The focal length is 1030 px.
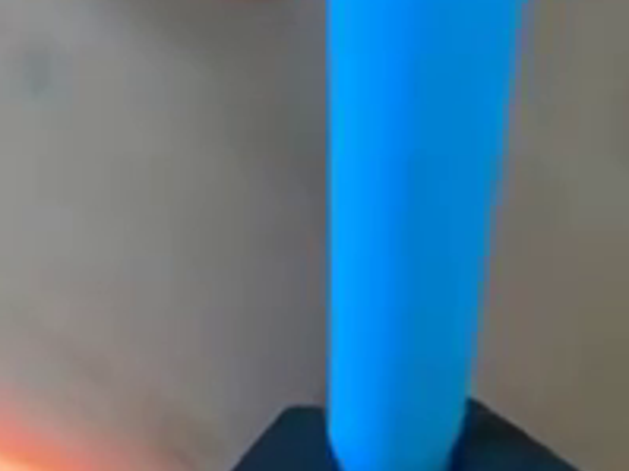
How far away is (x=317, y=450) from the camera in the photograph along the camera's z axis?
0.089m

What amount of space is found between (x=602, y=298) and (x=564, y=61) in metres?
0.020

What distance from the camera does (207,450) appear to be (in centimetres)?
9.7

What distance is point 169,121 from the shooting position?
89 mm

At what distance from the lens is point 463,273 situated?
81 millimetres

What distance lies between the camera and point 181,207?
3.59 inches

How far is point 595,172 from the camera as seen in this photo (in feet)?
0.273

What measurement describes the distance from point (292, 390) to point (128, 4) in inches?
1.47

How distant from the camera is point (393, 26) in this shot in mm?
73

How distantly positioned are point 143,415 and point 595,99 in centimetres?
5.0

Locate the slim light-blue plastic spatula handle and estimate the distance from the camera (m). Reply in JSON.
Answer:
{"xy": [393, 175], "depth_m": 0.077}

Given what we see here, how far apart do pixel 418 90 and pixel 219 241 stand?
0.026 m

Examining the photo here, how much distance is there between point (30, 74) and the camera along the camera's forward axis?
9.1cm

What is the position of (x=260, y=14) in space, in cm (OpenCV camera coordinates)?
(-0.4, -1.8, 8.5)

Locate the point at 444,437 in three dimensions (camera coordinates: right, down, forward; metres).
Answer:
(0.011, 0.017, 0.086)

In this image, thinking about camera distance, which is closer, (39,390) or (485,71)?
(485,71)
